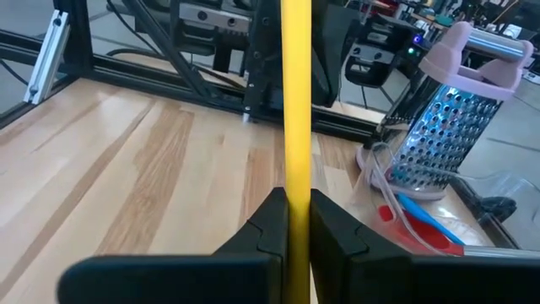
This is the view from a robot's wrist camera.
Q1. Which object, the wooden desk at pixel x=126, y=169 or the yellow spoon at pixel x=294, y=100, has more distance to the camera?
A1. the wooden desk

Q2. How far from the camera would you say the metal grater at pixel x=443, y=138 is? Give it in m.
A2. about 0.397 m

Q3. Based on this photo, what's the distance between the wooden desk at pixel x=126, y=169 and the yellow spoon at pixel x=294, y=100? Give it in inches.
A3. about 13.1 in

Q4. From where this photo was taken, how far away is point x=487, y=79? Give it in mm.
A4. about 389 mm

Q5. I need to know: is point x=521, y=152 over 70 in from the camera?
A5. yes

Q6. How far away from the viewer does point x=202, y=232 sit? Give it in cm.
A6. about 30.9 cm

